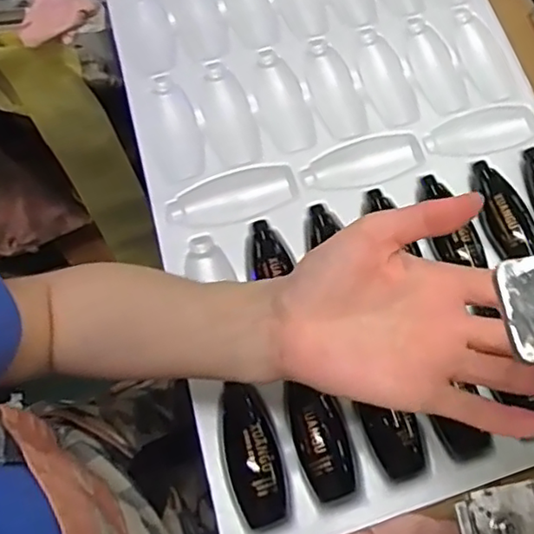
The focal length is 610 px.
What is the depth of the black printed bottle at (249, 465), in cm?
42.9
